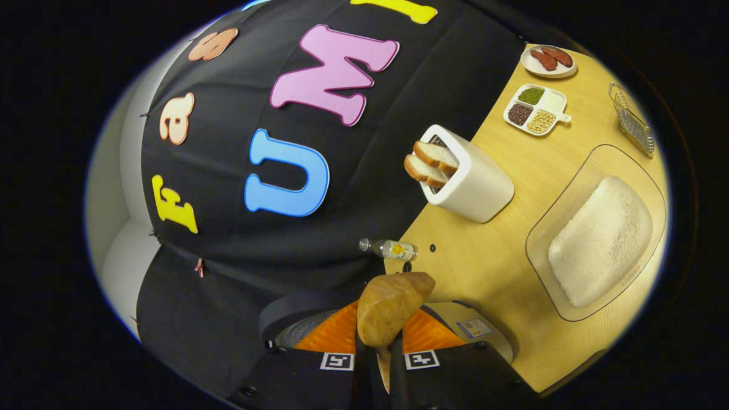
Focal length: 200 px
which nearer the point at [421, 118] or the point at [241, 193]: the point at [421, 118]
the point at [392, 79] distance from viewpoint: 44.7 cm
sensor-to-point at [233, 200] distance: 61.1 cm
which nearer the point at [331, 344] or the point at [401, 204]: the point at [331, 344]
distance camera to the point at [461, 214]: 37.0 cm
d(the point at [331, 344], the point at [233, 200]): 72.3 cm
